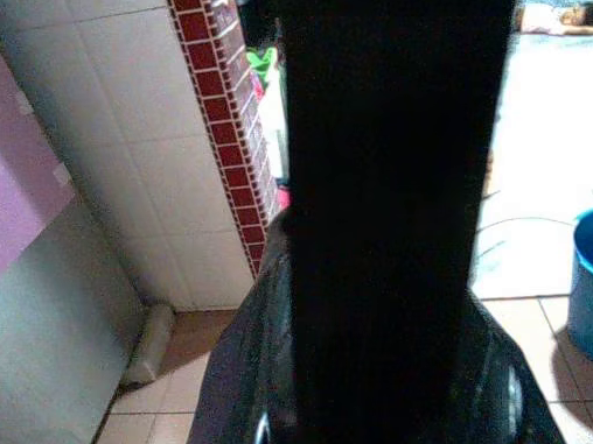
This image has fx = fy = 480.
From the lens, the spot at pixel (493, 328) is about 2.6 in away.
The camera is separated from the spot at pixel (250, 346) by 2.6 in.
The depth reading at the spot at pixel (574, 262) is 33.4 in.
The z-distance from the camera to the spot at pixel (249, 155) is 37.4 in.
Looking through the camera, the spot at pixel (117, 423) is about 40.1 in away.
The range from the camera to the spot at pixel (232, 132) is 36.2 in.
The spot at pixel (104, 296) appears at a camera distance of 38.1 in.
